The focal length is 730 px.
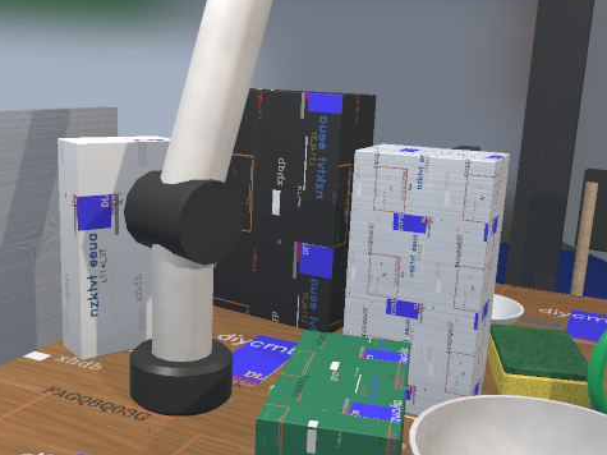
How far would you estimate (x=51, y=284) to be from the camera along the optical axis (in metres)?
0.969

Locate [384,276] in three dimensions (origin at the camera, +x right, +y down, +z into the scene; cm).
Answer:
(5.5, 3.4, 50.4)

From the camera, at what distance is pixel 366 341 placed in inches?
17.50

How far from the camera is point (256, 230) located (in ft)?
2.249

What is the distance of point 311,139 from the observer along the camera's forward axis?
0.640 meters

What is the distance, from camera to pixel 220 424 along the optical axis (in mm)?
480

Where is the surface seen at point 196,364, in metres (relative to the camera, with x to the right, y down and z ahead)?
(-0.073, 0.093, 0.489)

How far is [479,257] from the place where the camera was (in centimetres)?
47.6

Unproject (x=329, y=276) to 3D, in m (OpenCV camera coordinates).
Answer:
(0.022, 0.044, 0.651)

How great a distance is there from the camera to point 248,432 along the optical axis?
47.3cm

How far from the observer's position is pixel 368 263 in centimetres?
50.7

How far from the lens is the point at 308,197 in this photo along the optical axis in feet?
2.133
